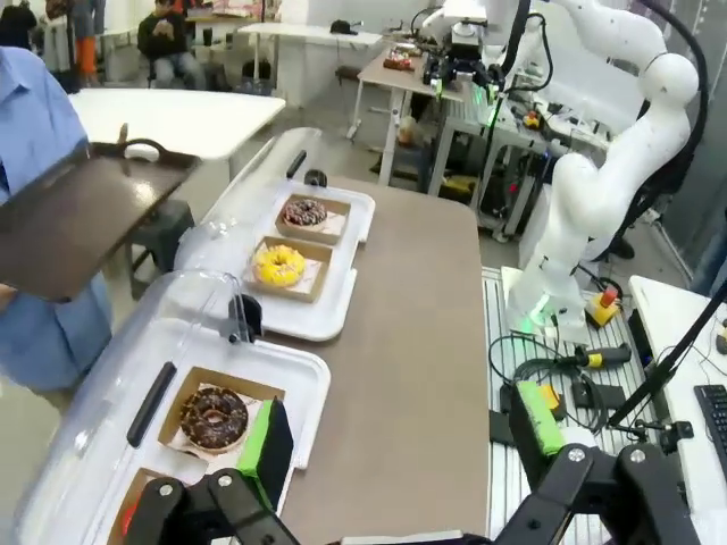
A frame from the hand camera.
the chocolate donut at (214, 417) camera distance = 50 cm
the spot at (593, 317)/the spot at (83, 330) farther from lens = the spot at (593, 317)
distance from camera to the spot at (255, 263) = 73 cm
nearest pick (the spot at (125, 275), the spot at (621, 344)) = the spot at (621, 344)
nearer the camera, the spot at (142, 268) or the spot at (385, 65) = the spot at (142, 268)
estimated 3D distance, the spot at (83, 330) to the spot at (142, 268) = 126 cm
